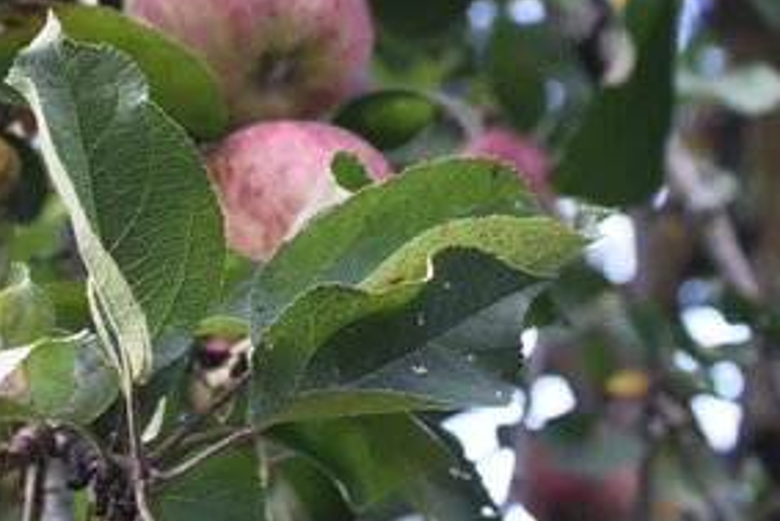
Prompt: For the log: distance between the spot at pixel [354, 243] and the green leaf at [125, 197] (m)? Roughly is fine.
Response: 0.05

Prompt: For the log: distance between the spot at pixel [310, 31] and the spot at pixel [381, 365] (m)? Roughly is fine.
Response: 0.17

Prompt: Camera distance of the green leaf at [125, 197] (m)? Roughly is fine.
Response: 0.61

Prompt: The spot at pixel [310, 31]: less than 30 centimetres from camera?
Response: no

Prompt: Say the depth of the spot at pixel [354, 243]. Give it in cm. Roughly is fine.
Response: 62

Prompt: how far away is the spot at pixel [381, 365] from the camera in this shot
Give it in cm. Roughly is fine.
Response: 62

